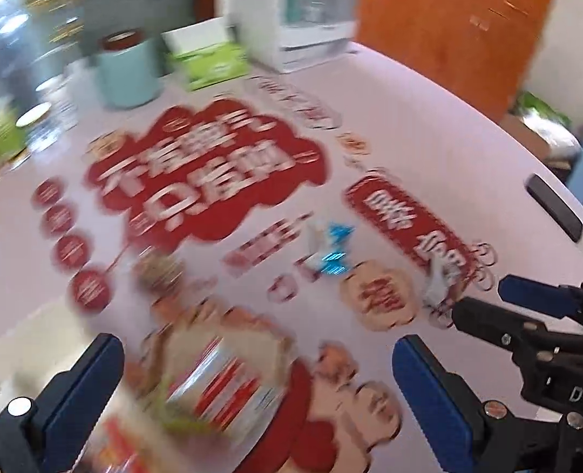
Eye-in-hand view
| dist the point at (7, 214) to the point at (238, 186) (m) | 0.367 |
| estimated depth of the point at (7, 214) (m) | 0.368 |
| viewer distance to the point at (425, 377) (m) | 0.086 |
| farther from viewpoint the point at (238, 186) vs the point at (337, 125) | point at (337, 125) |
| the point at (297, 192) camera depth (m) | 0.441 |
